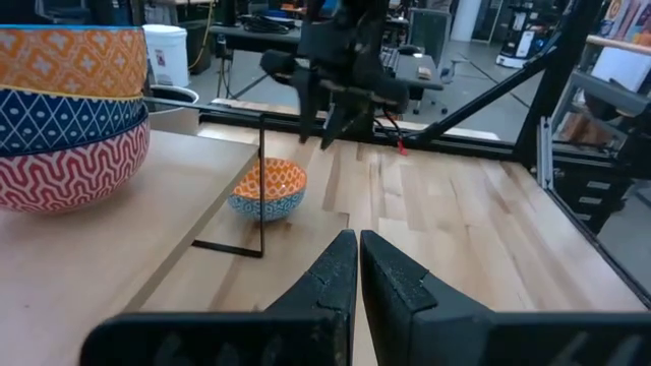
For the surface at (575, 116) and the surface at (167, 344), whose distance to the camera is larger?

The surface at (575, 116)

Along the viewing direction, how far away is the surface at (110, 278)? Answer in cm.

17.7 cm

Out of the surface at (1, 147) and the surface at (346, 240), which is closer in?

The surface at (346, 240)

